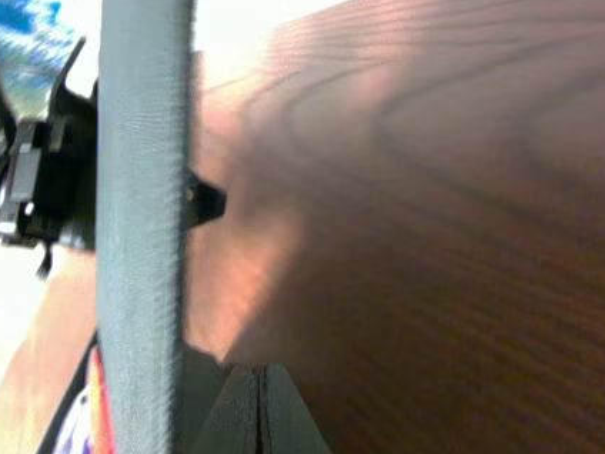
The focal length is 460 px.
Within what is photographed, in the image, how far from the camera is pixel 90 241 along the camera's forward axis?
235 mm

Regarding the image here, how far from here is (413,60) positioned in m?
0.275

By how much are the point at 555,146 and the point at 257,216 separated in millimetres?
202

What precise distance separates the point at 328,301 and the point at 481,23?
0.161 meters

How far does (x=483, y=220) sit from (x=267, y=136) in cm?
22.9

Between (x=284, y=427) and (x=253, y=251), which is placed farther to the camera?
(x=253, y=251)

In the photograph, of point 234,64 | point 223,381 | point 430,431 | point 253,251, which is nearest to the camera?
point 430,431

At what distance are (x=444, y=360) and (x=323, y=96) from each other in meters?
0.220

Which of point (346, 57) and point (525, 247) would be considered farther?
point (346, 57)

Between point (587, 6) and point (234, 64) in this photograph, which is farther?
point (234, 64)

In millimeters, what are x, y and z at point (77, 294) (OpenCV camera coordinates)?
(-336, 101, 658)

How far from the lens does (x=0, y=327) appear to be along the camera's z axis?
34.25 inches

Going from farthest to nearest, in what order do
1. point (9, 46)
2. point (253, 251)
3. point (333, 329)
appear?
point (9, 46), point (253, 251), point (333, 329)

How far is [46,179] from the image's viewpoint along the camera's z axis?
23.2 centimetres

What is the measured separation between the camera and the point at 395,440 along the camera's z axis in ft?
0.585

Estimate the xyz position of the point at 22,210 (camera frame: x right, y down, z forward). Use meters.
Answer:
(-0.143, -0.008, 0.221)

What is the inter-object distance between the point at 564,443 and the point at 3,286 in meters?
0.985

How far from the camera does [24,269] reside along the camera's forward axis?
87.5 centimetres

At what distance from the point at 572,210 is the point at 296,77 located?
271 millimetres

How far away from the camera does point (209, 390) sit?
0.853 feet

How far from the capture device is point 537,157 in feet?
0.615

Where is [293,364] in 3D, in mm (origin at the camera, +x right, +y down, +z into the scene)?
(-5, 71, 239)

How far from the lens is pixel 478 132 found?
21.5cm
